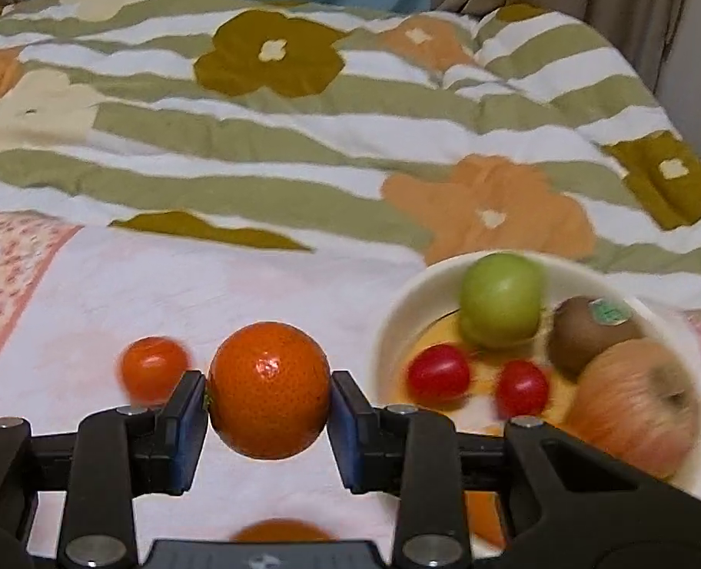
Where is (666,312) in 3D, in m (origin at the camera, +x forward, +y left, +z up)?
(0.376, -0.234, -0.023)

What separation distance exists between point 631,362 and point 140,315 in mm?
270

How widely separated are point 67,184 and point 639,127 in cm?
93.0

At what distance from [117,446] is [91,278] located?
0.287 m

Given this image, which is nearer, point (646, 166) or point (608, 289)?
point (608, 289)

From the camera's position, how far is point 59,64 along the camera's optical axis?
0.863 m

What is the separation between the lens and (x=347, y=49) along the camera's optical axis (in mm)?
872

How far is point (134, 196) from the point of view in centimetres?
69.6

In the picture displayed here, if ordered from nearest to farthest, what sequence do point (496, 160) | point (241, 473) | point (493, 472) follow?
point (493, 472) → point (241, 473) → point (496, 160)

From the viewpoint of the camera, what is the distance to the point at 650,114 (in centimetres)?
90.4

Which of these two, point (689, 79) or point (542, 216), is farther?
point (689, 79)

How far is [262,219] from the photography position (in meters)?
0.667

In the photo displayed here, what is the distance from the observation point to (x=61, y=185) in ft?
2.314

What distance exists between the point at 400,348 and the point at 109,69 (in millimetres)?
815

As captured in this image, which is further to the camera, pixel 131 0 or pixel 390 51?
pixel 131 0

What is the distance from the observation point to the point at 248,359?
0.132m

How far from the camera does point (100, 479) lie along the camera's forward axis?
72 mm

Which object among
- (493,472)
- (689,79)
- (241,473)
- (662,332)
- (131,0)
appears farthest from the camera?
(689,79)

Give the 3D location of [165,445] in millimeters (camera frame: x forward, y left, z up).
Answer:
(96, 32, -29)

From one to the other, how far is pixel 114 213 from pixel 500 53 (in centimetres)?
81.4

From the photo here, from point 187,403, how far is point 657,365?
0.225 m

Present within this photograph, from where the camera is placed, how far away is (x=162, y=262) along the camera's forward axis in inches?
14.04

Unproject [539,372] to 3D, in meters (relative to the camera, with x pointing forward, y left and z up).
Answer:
(0.284, -0.099, -0.046)
